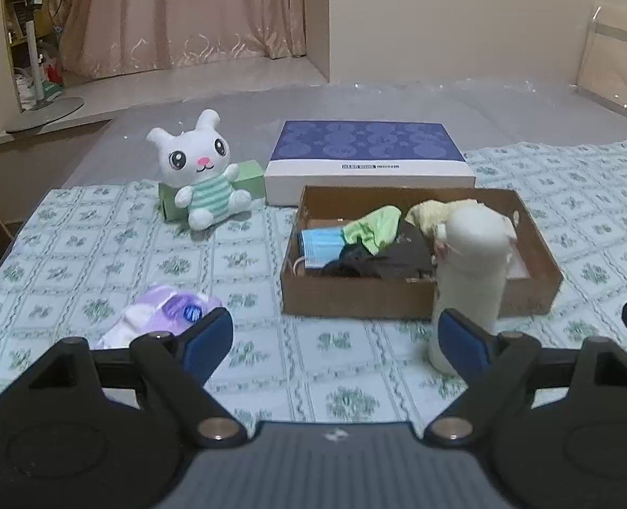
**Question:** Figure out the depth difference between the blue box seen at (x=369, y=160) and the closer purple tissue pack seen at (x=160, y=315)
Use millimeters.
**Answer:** The blue box seen at (x=369, y=160) sits 307 mm further back.

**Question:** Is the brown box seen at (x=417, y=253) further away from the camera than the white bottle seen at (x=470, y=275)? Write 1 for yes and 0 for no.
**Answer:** 1

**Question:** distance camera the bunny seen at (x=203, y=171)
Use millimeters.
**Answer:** Roughly 599 mm from the viewpoint.

